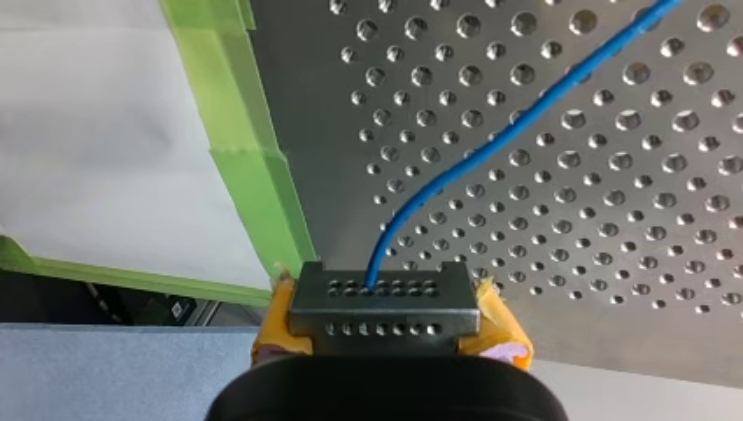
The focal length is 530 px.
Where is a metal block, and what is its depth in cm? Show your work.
Pixel: (409, 318)
Opposite edges: (291, 308), (477, 308)
Size in the image = 477 - 291 = 186 px
True size ~ 3.9 cm
Depth = focal length * true size / size in the image = 530 * 3.9 / 186 = 11.1 cm
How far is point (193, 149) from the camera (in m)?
0.295
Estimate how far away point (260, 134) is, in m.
0.271
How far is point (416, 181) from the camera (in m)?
0.263
